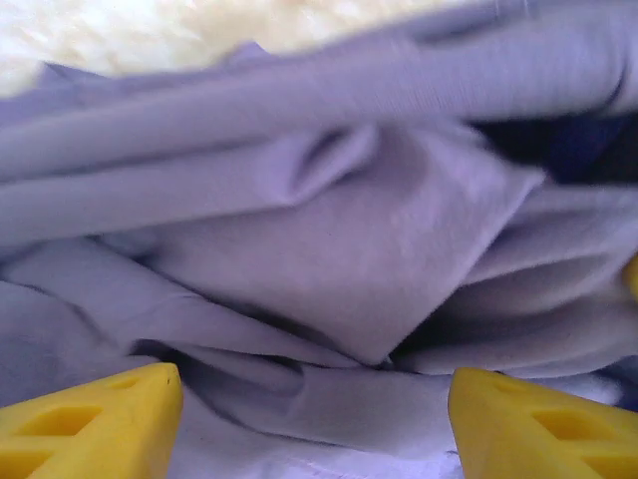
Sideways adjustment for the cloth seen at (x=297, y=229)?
left 0.5 centimeters
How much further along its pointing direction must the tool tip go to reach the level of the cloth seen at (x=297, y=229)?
2.5 centimeters
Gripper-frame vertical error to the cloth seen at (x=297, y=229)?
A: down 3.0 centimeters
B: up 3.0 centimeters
B
